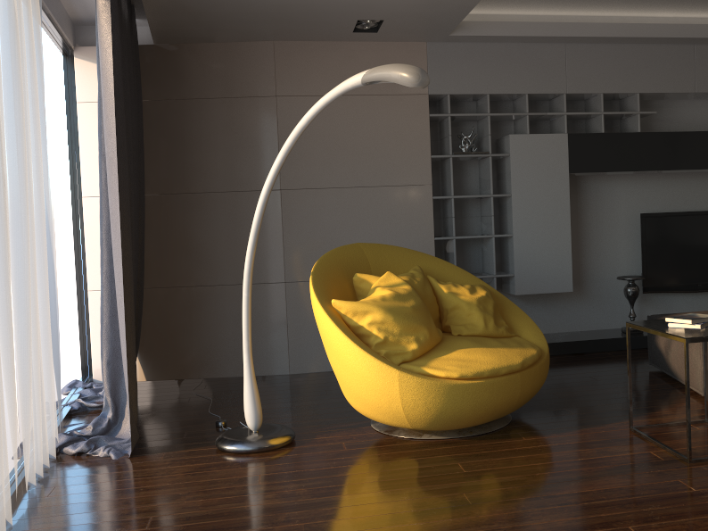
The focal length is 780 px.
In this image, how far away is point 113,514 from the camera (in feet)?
10.8

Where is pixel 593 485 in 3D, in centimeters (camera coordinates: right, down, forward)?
(99, 91, 318)

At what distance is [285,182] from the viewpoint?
19.5ft

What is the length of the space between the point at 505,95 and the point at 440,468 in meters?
3.59

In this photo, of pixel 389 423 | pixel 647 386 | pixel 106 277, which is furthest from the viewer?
pixel 647 386

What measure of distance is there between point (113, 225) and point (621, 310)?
4421mm

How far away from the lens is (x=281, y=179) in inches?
234

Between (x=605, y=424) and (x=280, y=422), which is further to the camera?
(x=280, y=422)

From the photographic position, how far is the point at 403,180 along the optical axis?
6046mm

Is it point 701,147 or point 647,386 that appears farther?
point 701,147

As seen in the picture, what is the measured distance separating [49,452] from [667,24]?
5.24m

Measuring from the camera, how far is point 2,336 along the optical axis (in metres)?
3.21

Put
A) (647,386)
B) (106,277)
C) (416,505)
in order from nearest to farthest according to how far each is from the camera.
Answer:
(416,505), (106,277), (647,386)

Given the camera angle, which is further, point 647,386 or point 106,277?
point 647,386

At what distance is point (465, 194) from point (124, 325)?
330 centimetres

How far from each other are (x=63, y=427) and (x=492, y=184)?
136 inches

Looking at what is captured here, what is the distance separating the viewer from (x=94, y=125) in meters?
6.02

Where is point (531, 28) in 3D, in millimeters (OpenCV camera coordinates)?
(1361, -1817, 5869)

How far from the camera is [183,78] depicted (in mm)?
5956

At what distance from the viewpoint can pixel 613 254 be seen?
6647 mm

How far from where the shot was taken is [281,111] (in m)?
5.93

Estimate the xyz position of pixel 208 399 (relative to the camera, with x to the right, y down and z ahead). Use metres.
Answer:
(-0.95, 0.88, 5.34)

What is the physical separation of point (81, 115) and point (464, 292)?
10.7 ft
